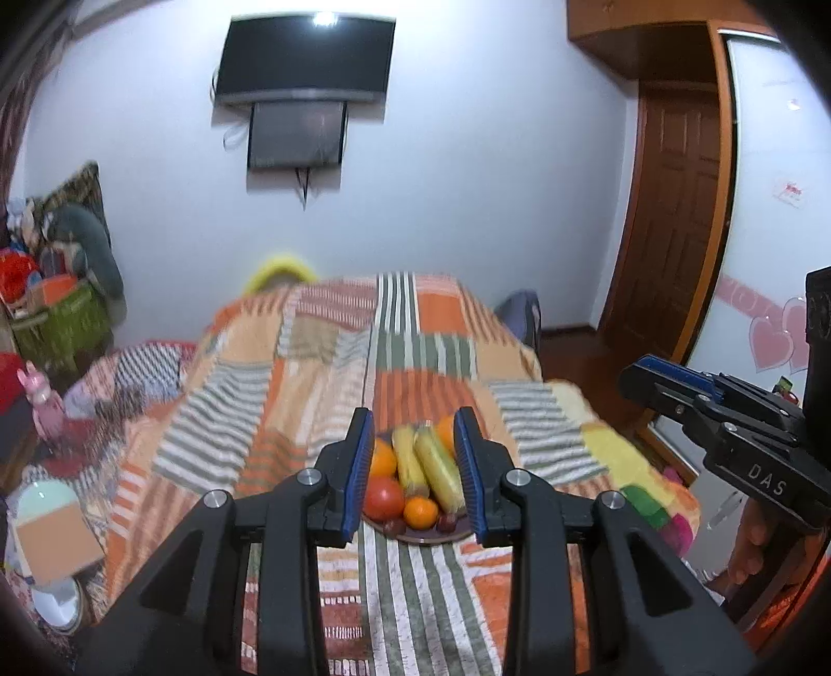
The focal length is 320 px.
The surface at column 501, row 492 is 253 mm above the table.
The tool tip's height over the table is 230 mm.
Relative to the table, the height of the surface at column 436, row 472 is 37 mm.
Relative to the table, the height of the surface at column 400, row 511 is 18 mm.
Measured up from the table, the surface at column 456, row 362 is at 0 mm.
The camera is 321 mm above the table.
